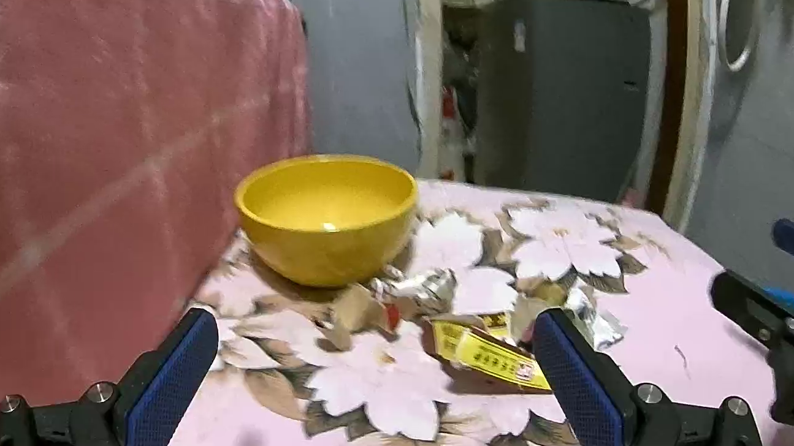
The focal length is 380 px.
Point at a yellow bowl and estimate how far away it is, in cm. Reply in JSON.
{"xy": [319, 219], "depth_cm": 34.0}
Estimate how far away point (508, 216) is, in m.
0.315
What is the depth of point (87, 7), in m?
0.116
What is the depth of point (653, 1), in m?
0.863
